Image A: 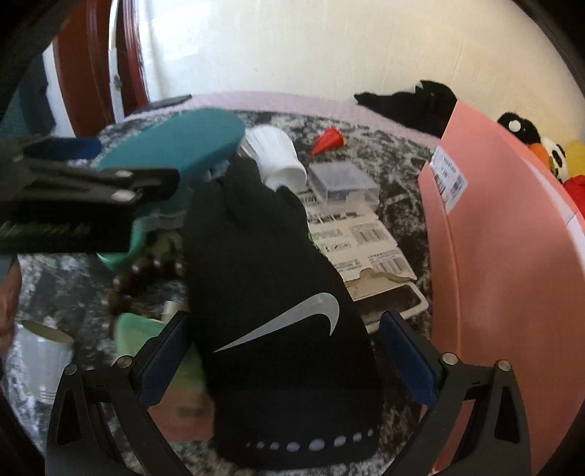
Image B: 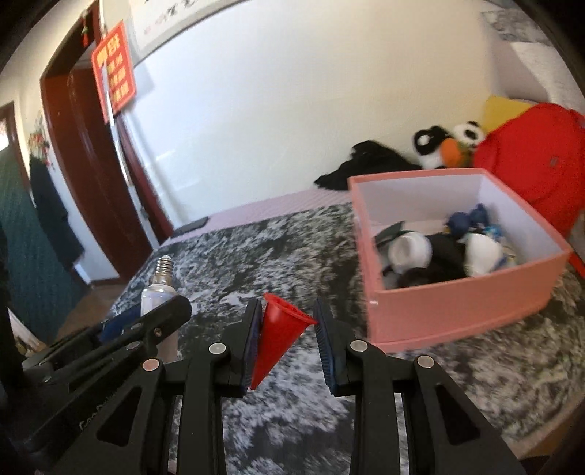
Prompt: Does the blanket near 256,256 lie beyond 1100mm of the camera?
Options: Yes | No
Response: No

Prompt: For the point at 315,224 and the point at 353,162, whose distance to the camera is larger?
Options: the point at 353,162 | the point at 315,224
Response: the point at 353,162

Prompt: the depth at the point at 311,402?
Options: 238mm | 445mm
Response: 238mm

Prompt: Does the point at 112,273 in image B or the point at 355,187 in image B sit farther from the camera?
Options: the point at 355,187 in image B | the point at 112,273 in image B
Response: the point at 112,273 in image B

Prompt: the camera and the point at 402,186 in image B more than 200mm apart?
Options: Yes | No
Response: Yes

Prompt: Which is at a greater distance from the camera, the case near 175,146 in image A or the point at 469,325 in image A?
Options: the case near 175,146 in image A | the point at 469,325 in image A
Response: the case near 175,146 in image A

